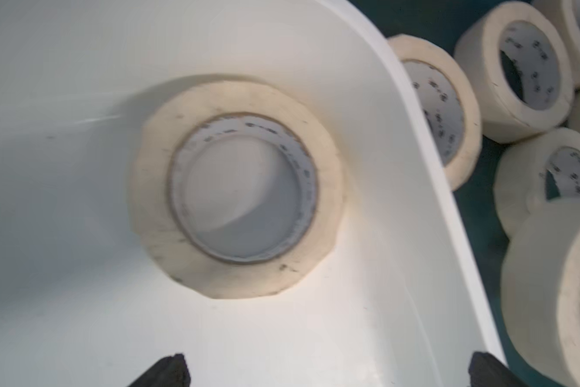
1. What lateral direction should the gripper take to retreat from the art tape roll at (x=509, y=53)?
left
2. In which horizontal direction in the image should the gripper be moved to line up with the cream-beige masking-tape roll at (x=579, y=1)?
right
